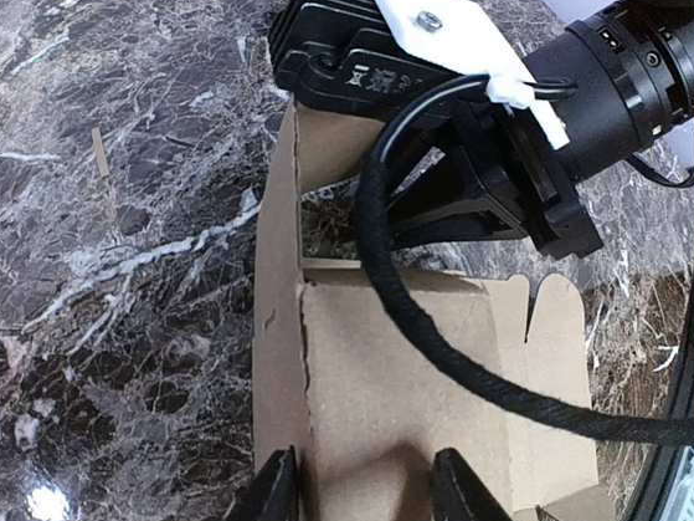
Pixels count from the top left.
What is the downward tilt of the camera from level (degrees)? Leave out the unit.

63

